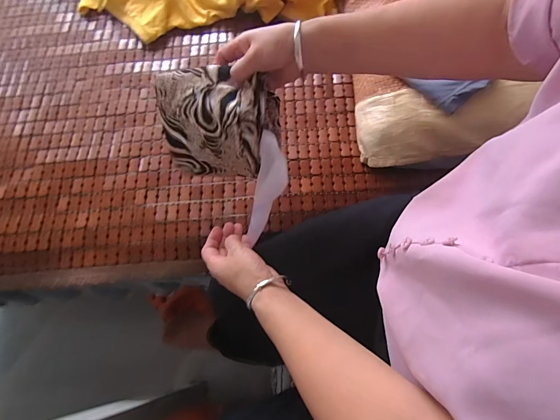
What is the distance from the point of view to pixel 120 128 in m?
0.592

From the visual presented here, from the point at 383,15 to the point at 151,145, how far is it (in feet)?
1.349

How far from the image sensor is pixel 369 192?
53.1 cm

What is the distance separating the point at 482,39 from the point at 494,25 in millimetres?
15

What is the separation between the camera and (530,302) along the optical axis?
0.167 metres

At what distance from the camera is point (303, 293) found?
43.1 cm

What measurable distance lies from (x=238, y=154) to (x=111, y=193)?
256 millimetres

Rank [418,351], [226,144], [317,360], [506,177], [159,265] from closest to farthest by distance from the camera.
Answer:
1. [506,177]
2. [418,351]
3. [317,360]
4. [226,144]
5. [159,265]

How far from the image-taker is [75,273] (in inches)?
20.00

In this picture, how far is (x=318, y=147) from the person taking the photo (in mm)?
557

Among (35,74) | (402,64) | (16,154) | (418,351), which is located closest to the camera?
(418,351)

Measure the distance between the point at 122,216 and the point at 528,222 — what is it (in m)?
0.516

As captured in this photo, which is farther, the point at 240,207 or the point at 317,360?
the point at 240,207

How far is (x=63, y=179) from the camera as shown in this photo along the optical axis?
555mm

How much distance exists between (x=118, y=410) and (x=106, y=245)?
22.6 centimetres

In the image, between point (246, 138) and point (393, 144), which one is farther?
point (393, 144)

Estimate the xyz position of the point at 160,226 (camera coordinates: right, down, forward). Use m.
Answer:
(-0.181, 0.025, 0.519)

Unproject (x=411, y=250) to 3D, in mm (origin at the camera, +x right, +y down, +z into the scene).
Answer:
(108, 33, 272)

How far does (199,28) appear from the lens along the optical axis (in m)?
0.652

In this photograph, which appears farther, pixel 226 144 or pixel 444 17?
pixel 226 144

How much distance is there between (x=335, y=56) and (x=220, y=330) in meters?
0.494

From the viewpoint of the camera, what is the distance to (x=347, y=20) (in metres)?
0.349

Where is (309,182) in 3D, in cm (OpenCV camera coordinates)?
(4.9, -4.4, 53.8)
